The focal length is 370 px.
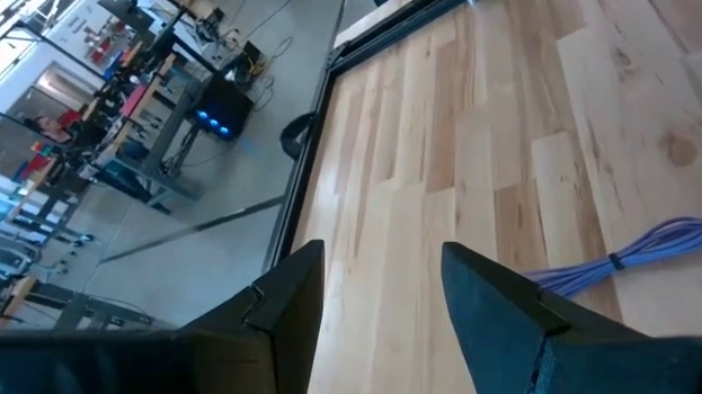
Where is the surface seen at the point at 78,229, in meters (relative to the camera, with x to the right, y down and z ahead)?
(-2.808, 0.331, 3.732)

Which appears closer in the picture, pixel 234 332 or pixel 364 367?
pixel 234 332

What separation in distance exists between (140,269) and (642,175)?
3565 mm

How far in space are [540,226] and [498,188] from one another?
67 millimetres

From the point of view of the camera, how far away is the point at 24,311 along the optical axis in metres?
2.483

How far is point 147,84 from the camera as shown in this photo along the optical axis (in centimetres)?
321.4

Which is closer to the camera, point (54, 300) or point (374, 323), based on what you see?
point (374, 323)

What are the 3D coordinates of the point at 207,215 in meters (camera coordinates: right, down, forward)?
(-1.110, 0.145, 2.833)

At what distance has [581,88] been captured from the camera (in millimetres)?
397

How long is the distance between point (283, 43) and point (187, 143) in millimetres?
1602

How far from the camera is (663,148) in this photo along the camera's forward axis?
31.2 centimetres

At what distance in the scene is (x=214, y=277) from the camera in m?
2.264

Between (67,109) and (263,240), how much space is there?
2.726 m

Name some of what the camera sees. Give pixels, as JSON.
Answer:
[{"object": "purple cable", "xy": [632, 256]}]

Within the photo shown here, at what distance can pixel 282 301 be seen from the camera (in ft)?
0.223

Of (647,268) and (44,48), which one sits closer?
(647,268)

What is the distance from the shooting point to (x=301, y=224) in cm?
60.0

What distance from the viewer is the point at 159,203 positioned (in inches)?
128.11
